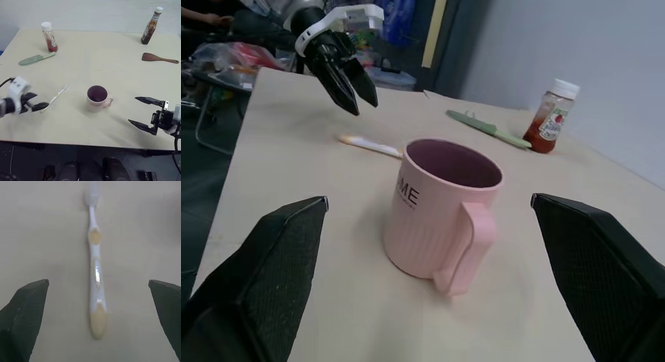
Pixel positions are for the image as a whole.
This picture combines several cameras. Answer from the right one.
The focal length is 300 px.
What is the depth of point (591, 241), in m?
0.071
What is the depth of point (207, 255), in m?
0.212
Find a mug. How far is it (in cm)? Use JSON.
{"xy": [443, 207], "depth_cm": 20.5}
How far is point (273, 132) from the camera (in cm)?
39.4
